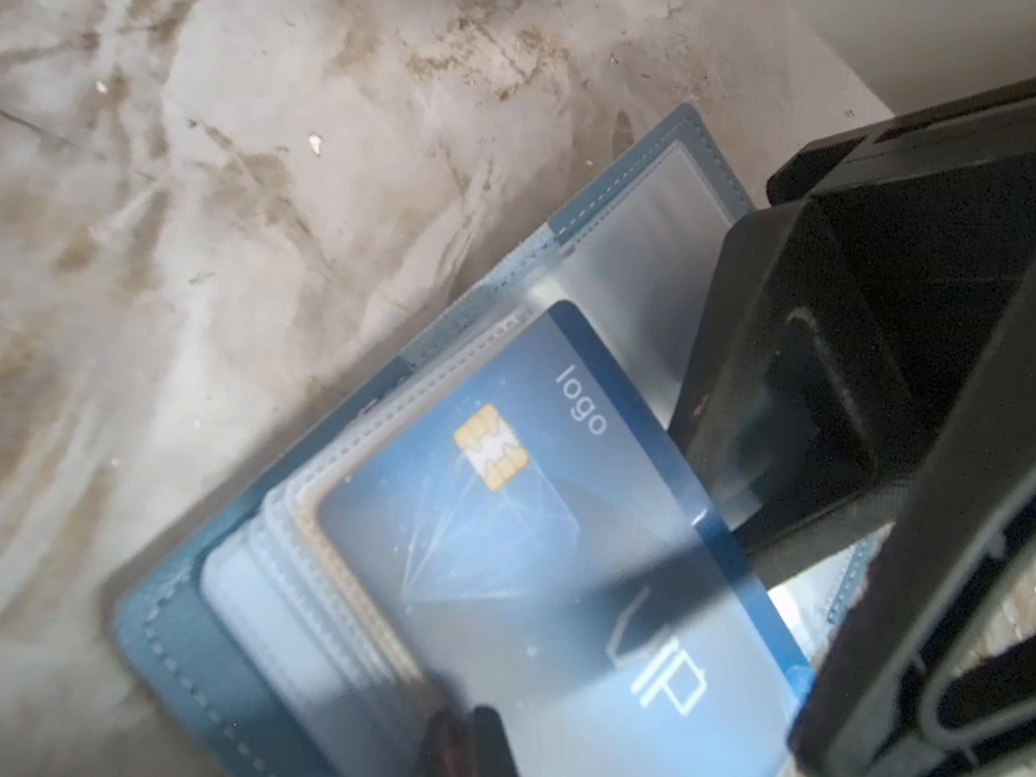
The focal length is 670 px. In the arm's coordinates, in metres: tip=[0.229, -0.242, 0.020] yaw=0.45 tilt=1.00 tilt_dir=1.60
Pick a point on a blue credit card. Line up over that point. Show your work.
Blue credit card: at (550, 574)
Going straight down, the gripper lands at: (427, 740)
Error right in the picture ≈ 0.010 m
Error up in the picture ≈ 0.022 m
Picture right, in the arm's axes = (cos(yaw), sin(yaw)) = (cos(0.45), sin(0.45)) = (0.900, 0.435)
Picture up, in the arm's axes = (-sin(yaw), cos(yaw)) = (-0.435, 0.900)
Move = error right · picture right + error up · picture up = 0.010 · (0.900, 0.435) + 0.022 · (-0.435, 0.900) = (-0.001, 0.024) m
Goal = tip + move = (0.229, -0.242) + (-0.001, 0.024) = (0.228, -0.218) m
Distance to move = √((-0.001)² + 0.024²) = 0.024 m
Lined up already (within 0.02 m)? 0.024 ≥ 0.02, so no
